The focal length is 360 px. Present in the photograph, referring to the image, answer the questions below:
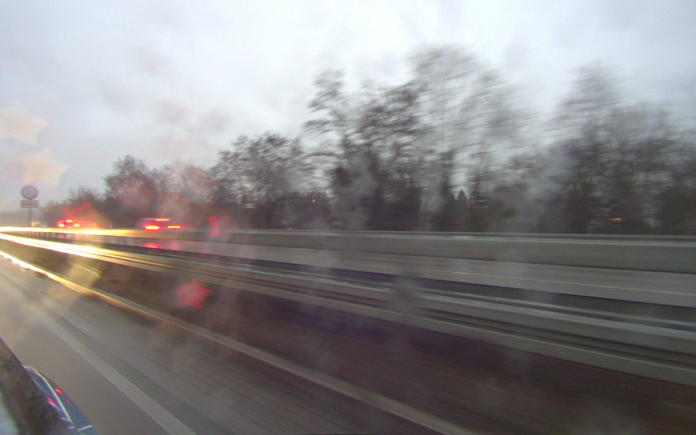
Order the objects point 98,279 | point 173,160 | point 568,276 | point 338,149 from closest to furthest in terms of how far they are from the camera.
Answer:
point 568,276, point 98,279, point 338,149, point 173,160

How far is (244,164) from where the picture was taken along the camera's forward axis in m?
33.8

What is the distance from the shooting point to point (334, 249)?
4274 millimetres

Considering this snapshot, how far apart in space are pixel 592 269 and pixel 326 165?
1016 inches

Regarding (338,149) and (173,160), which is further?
(173,160)

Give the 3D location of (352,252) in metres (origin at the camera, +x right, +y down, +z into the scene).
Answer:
(0.11, 0.39, 4.05)

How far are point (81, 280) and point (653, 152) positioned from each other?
20401 mm

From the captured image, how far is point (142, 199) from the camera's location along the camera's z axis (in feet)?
178

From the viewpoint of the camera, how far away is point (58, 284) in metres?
9.23

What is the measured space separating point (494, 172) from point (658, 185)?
798 centimetres

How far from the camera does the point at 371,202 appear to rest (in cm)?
2932

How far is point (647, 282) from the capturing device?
243cm

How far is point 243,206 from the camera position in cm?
3625

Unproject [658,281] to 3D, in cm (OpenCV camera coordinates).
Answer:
(206, 42, 236)

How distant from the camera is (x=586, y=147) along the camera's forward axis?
15922 mm

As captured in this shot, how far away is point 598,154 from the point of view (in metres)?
15.9

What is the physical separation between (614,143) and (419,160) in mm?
11194

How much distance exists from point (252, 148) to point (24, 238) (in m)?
20.3

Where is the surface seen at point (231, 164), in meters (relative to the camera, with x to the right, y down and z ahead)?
(-10.69, -4.89, 34.77)

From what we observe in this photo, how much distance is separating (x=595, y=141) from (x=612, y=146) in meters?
1.43

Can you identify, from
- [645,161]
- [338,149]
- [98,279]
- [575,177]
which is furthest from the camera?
[338,149]

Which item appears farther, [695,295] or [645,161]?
[645,161]

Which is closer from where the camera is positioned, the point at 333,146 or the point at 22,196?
the point at 22,196
